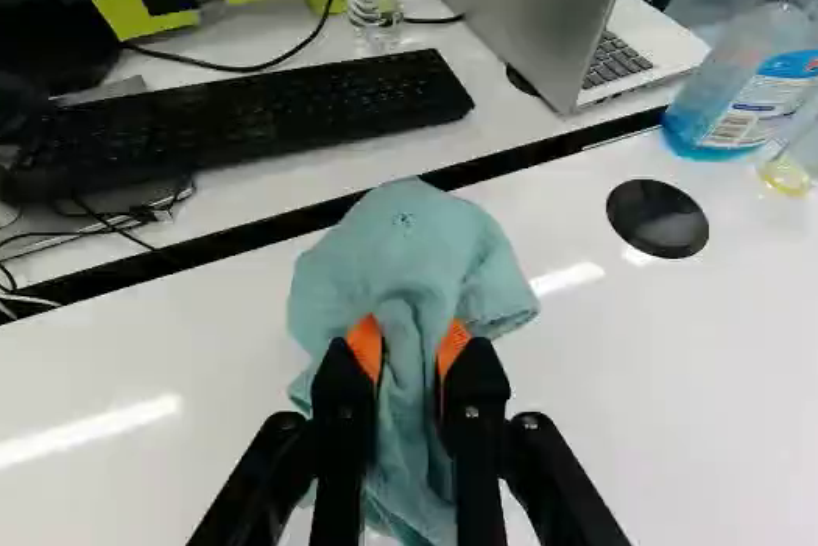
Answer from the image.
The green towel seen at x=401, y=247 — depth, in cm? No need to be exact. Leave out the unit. 14
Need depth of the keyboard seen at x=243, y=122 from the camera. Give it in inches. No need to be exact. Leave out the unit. 14
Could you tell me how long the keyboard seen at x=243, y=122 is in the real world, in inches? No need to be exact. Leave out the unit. 17
